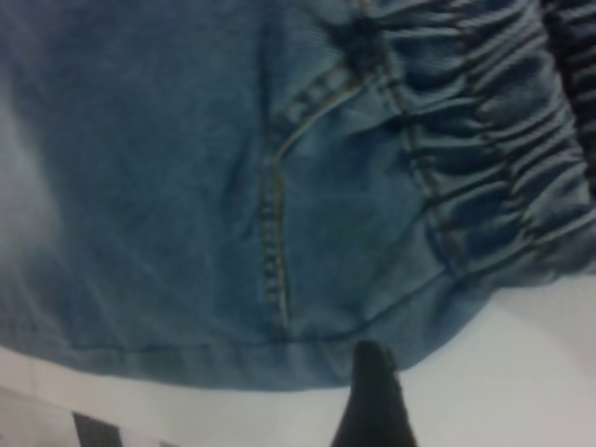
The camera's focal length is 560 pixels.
In camera coordinates, the point at [559, 108] has a depth of 15.1 cm.
Of the point at [479, 347] and the point at [562, 40], the camera is farther from the point at [479, 347].
The point at [395, 183] has a depth from the camera of 18.3 cm.
The point at [362, 47] is at a depth of 17.6 cm.
Of the point at [476, 375] and the point at [533, 19], the one nearer the lens is the point at [533, 19].
From the point at [479, 347] to the point at [362, 47] it is 10.5 cm.
The segment joining the point at [395, 183] and the point at [562, 40] has a length of 6.1 cm.
